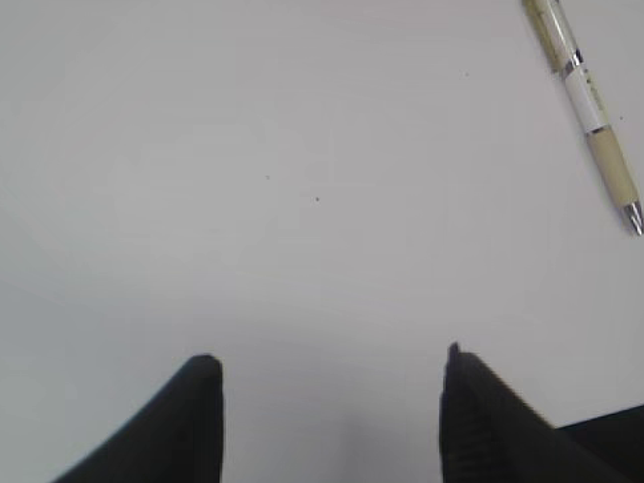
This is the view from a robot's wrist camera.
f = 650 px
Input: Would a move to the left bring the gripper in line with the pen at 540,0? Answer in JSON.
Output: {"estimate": false}
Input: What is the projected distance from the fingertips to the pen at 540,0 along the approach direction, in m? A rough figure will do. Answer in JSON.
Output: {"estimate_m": 0.24}
